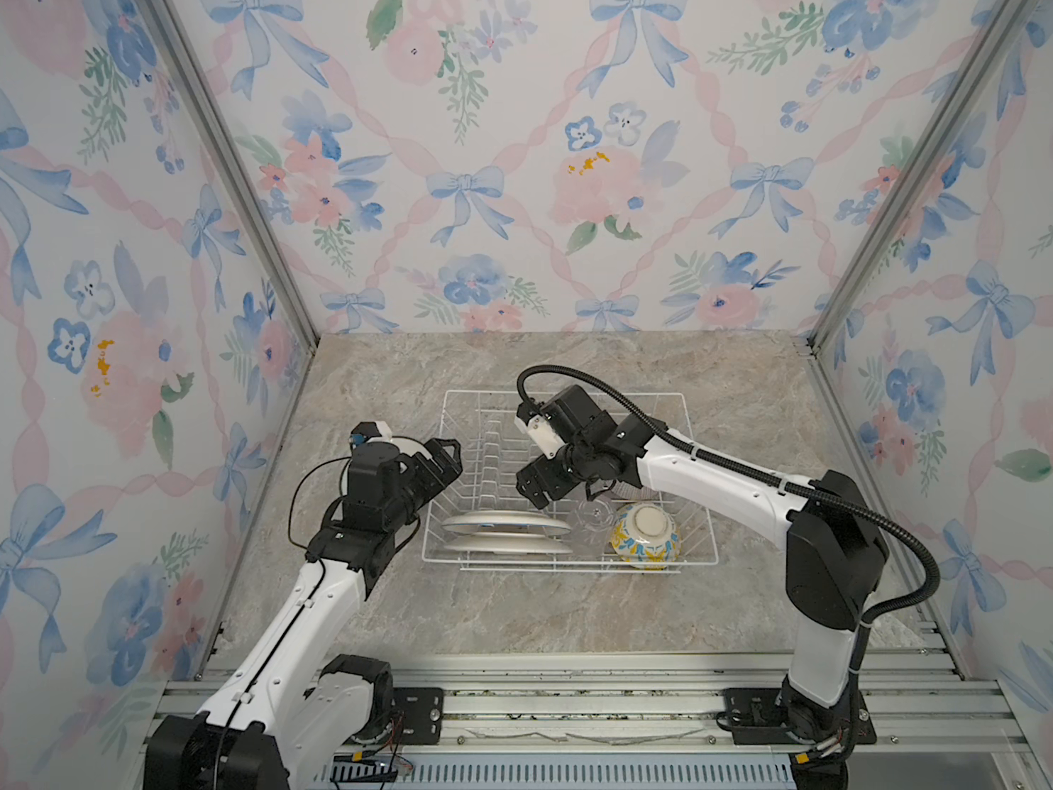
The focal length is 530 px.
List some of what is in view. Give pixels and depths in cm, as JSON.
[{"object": "yellow blue floral bowl", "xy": [644, 536], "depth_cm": 85.1}, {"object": "plain white plate", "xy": [509, 541], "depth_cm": 93.0}]
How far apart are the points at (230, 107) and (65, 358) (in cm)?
50.6
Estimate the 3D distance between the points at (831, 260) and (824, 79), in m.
0.37
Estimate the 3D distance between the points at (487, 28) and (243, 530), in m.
0.95
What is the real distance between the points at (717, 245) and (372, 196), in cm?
67.9
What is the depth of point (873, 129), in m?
0.89
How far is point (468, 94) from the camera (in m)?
0.86
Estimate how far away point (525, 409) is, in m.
0.79
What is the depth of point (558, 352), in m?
1.20
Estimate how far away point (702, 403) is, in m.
1.11
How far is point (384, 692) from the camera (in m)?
0.67
